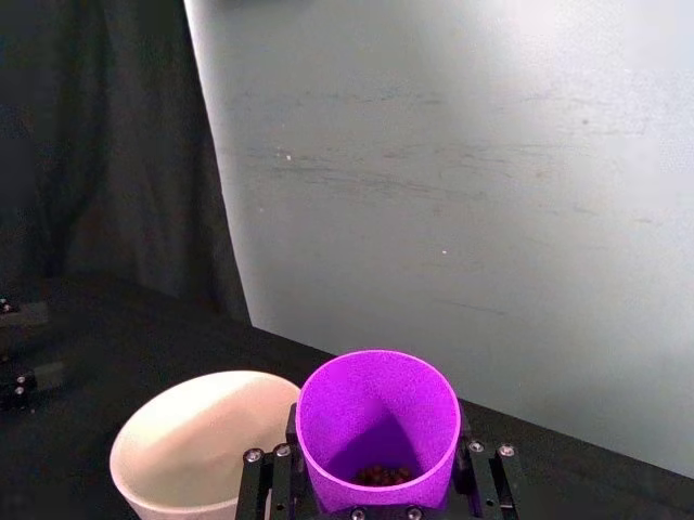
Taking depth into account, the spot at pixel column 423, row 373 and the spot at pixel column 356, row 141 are 63.3 cm apart.
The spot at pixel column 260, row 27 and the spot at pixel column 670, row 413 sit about 90.3 cm from each other.
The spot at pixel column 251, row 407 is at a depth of 35.0 cm.
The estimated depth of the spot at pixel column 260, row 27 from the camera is 77.0 cm.
